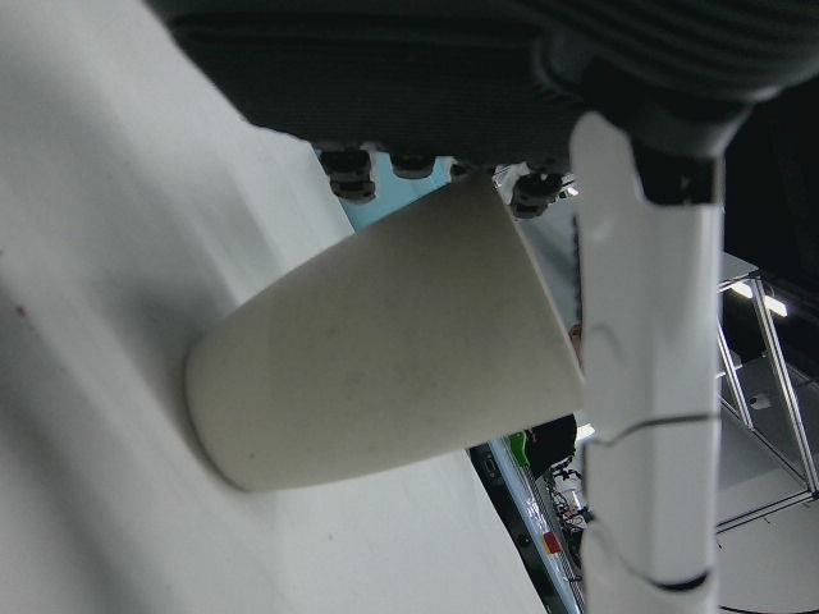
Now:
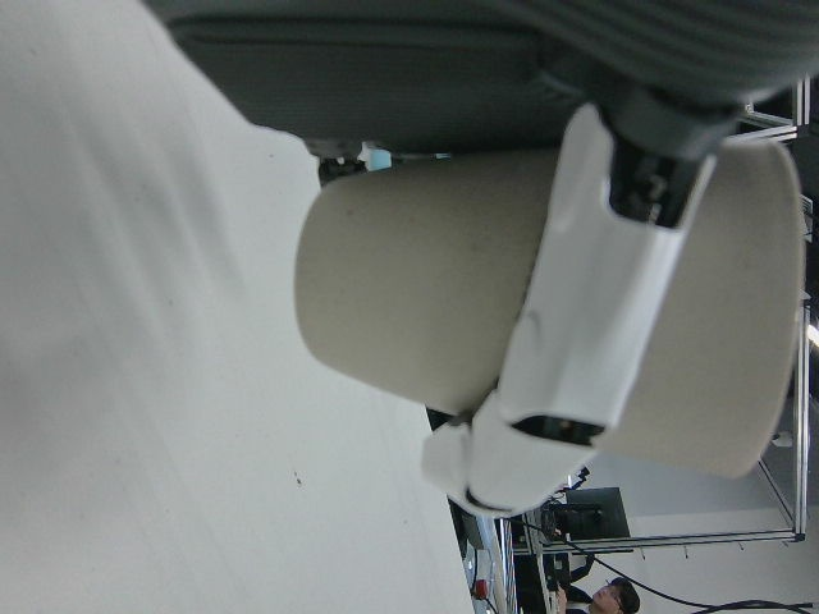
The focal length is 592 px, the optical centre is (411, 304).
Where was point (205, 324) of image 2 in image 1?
[355, 540]
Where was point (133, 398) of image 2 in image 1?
out of view
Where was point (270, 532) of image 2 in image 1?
out of view
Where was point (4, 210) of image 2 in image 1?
[192, 532]
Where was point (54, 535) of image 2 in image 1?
out of view
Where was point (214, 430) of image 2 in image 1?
out of view
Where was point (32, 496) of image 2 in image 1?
out of view
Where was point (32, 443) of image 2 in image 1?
out of view
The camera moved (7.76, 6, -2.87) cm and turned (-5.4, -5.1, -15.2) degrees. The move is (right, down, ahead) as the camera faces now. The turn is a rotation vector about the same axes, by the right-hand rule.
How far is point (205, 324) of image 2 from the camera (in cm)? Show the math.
Same point in image 1: (355, 540)
Lens distortion: small
Without the rotation = (355, 540) rotated by (5.4, 5.1, 15.2) degrees = (358, 461)
Parallax in x = 358 - 205 = 153 px
Pixels from centre = 358 - 411 = -53 px
Depth = (focal length · move right - pixels from centre · move ahead) / parallax = (592 · 7.76 - (-53) · (-2.87)) / 153 = (4593.92 - 152.11) / 153 = 4441.81 / 153 = 29.0 cm
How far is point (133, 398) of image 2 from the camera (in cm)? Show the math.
Same point in image 1: out of view, so can't triangulate
Estimated depth ≈ 23.7 cm
